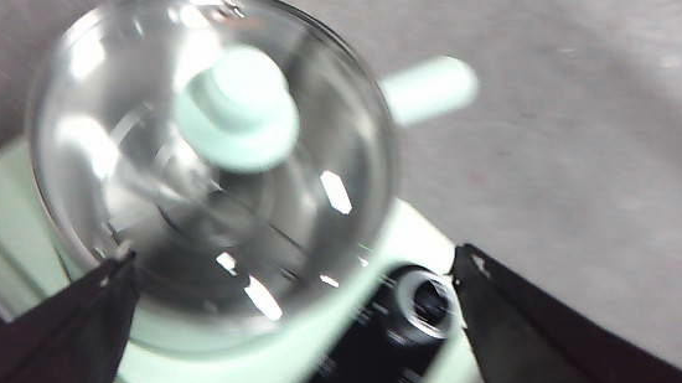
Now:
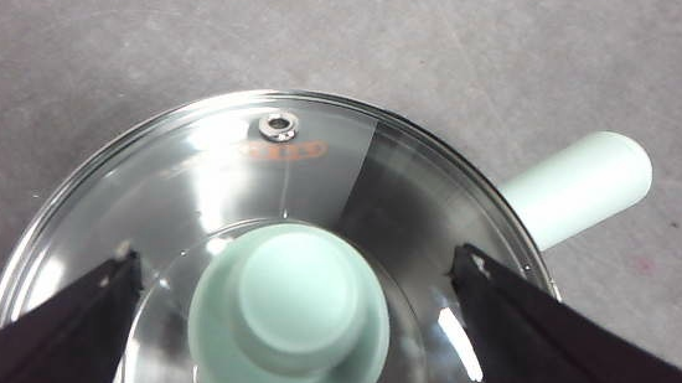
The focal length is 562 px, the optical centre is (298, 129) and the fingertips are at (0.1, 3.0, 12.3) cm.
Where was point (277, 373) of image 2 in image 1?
[231, 127]
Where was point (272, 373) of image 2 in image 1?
[228, 131]
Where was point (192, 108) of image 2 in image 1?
out of view
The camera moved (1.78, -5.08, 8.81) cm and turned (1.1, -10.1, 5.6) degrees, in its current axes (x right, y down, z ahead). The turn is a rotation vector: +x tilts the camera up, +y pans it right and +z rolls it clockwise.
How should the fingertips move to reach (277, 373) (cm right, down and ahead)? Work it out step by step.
In image 1: (231, 127)
Lens distortion: small
With the camera's turn undone = (231, 127) rotated by (-1.1, 10.1, -5.6) degrees = (331, 139)
Shift in y = 139 − 373 = -234 px
Pixels from centre = 139 − 129 = 10 px
Depth = (focal length × move down − pixels from centre × move ahead) ÷ shift = (562 × (-5.08) − 10 × 8.81) ÷ (-234) = (-2854.96 − 88.1) ÷ (-234) = -2943.06 ÷ (-234) = 12.6 cm
Right of the camera = (x − centre x) × depth ÷ focal length = (277 − 298) × 12.6 ÷ 562 = -0.5 cm
Down from the camera = (y − centre y) × depth ÷ focal length = (373 − 129) × 12.6 ÷ 562 = 5.5 cm
From the fingertips = (right, down, depth) − fingertips = (-0.5, 5.5, 12.6) − (0.1, 3.0, 12.3) = (-0.6, 2.5, 0.3) cm
Would the fingertips close on that exact spot? no
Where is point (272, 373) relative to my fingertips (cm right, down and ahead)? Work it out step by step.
In image 1: (228, 131)
Lens distortion: small
With the camera's turn undone = (228, 131) rotated by (-1.1, 10.1, -5.6) degrees = (328, 144)
Shift in y = 144 − 373 = -229 px
Pixels from centre = 144 − 129 = 15 px
Depth = (focal length × move down − pixels from centre × move ahead) ÷ shift = (562 × (-5.08) − 15 × 8.81) ÷ (-229) = (-2854.96 − 132.15) ÷ (-229) = -2987.11 ÷ (-229) = 13.0 cm
Right of the camera = (x − centre x) × depth ÷ focal length = (272 − 298) × 13.0 ÷ 562 = -0.6 cm
Down from the camera = (y − centre y) × depth ÷ focal length = (373 − 129) × 13.0 ÷ 562 = 5.6 cm
From the fingertips = (right, down, depth) − fingertips = (-0.6, 5.6, 13.0) − (0.1, 3.0, 12.3) = (-0.7, 2.6, 0.7) cm
Would the fingertips close on that exact spot? no
